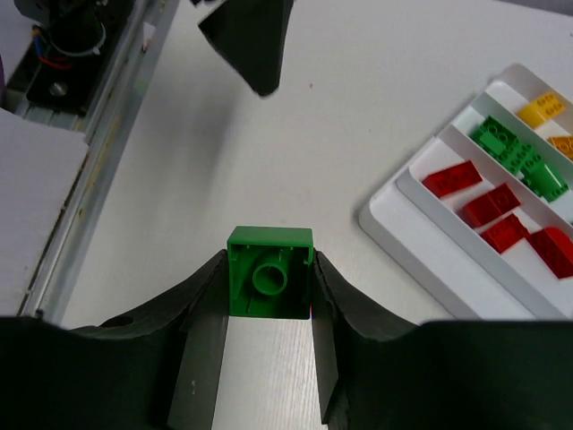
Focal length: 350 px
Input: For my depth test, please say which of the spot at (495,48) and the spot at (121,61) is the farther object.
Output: spot at (495,48)
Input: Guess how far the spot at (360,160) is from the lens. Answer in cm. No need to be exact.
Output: 45
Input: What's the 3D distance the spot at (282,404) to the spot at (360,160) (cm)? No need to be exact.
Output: 29
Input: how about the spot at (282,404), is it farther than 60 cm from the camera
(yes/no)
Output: no
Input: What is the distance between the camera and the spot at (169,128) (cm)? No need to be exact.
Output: 43
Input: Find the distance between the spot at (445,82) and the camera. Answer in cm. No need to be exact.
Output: 50
